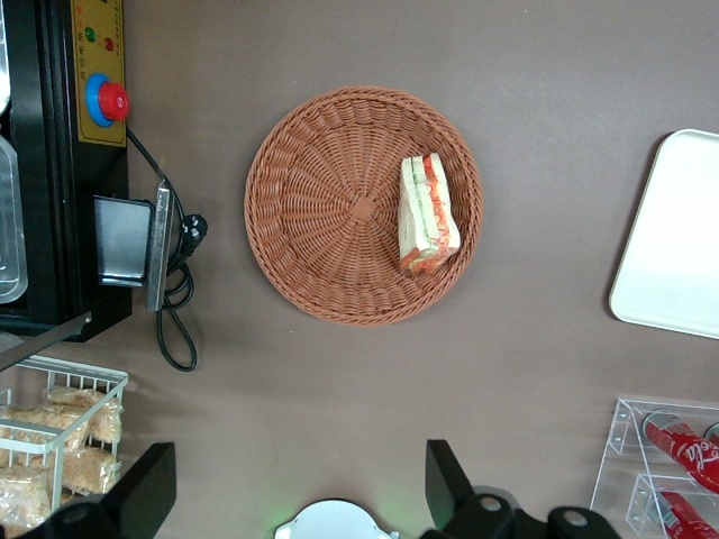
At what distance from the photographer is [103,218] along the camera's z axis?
20.65 inches

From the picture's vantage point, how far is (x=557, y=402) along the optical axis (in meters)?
0.646

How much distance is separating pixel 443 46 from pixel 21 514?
73.8 centimetres

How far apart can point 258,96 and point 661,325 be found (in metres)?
0.635

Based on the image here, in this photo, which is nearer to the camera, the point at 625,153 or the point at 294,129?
the point at 294,129

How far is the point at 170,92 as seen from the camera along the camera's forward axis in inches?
22.00

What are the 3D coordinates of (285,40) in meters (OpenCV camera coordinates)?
(-0.096, -0.295, 0.545)

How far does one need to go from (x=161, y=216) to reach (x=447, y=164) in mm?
352

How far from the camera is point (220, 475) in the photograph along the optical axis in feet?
2.226

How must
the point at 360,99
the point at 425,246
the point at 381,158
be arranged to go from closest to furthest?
the point at 425,246 → the point at 360,99 → the point at 381,158

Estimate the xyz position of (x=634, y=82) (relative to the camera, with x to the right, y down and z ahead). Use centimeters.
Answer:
(34.6, -24.5, 55.1)

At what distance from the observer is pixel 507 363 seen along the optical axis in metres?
0.633

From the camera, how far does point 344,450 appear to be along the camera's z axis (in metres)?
0.666

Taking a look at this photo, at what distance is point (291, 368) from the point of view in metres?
0.639

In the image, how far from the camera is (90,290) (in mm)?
515

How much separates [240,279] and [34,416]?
0.316m

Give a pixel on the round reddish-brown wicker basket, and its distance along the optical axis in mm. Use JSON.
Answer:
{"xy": [314, 201], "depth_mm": 574}

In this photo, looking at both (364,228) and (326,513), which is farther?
(326,513)

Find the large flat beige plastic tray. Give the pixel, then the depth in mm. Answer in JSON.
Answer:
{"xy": [680, 257], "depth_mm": 596}
